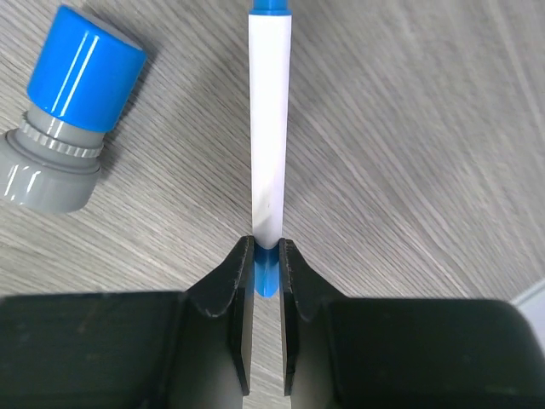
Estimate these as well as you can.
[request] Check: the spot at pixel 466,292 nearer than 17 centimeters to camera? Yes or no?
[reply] no
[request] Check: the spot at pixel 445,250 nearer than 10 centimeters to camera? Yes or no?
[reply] no
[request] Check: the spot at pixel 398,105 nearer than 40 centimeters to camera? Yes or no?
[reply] yes
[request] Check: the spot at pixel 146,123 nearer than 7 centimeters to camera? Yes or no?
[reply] no
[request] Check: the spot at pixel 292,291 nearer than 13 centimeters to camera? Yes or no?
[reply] yes
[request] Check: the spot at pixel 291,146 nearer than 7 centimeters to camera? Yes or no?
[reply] no
